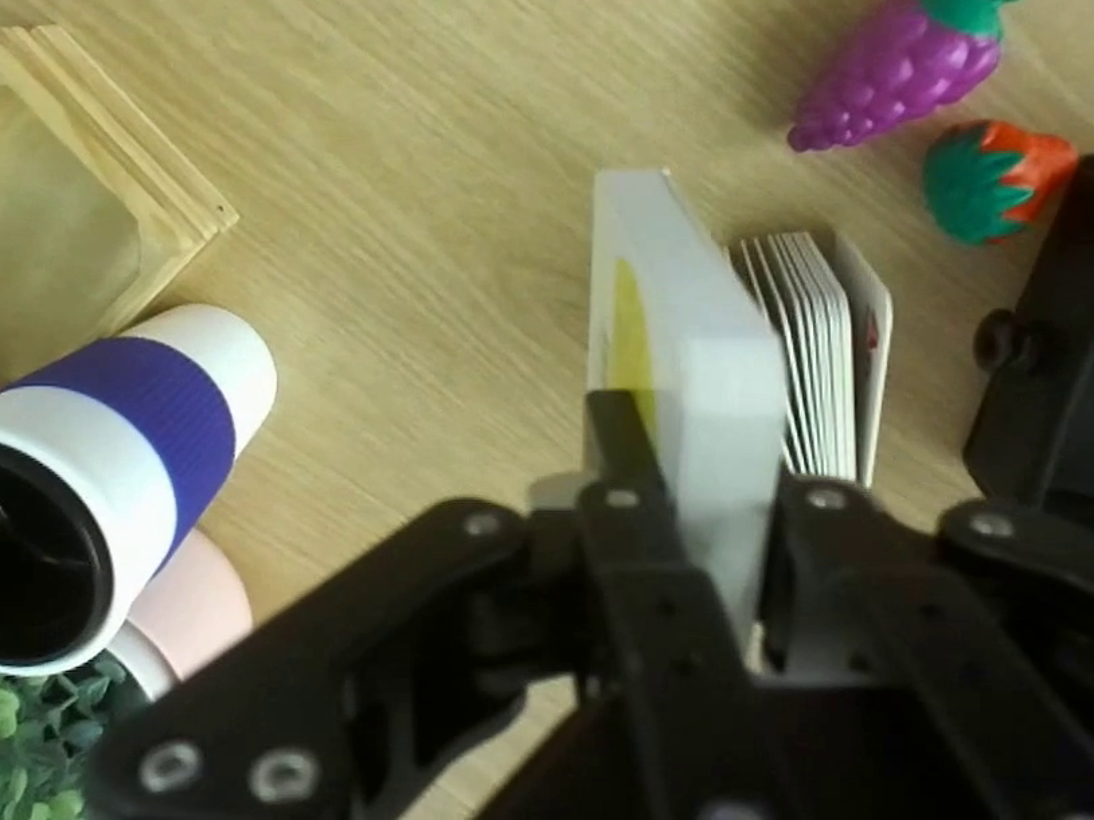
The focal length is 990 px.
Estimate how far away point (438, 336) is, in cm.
43.3
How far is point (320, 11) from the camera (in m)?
0.395
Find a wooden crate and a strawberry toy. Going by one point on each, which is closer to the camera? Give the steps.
Wooden crate: at (112, 127), depth ≈ 39.0 cm
Strawberry toy: at (1000, 182), depth ≈ 33.6 cm
Comparison: 33.6 < 39.0
Answer: strawberry toy
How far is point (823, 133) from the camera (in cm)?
35.4
